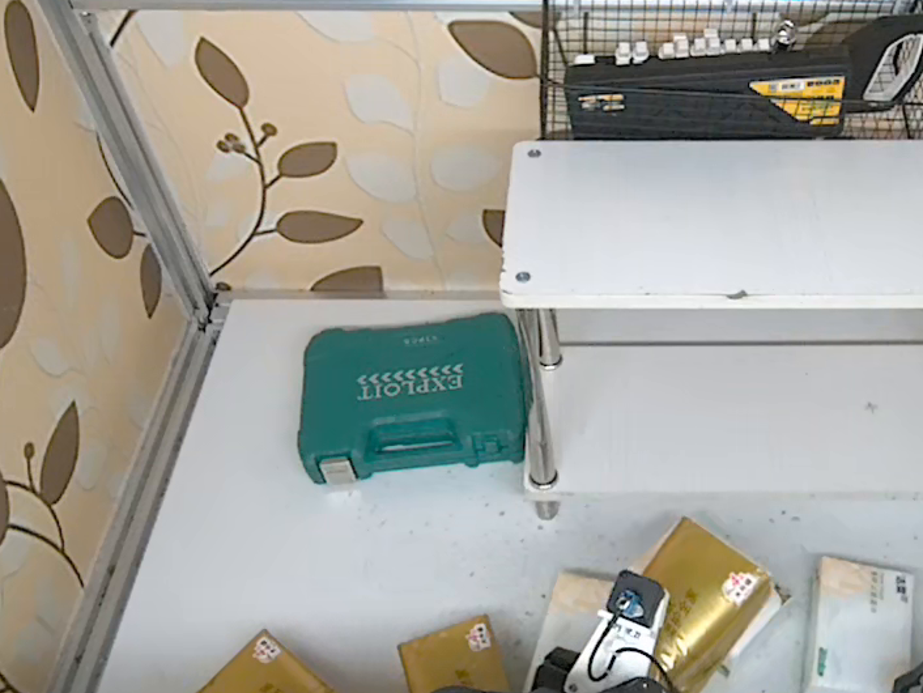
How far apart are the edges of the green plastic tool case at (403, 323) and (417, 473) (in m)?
0.18
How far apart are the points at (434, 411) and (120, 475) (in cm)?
38.7
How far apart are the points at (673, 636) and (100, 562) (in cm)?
68.9
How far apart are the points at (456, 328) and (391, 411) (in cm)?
13.8
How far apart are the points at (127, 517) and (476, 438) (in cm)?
41.4
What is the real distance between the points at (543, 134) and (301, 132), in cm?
36.4
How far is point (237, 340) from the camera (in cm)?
120.7
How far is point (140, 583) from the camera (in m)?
0.99
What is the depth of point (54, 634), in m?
0.97
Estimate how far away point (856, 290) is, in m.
0.76
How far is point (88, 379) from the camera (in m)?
1.03
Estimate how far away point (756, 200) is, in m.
0.83
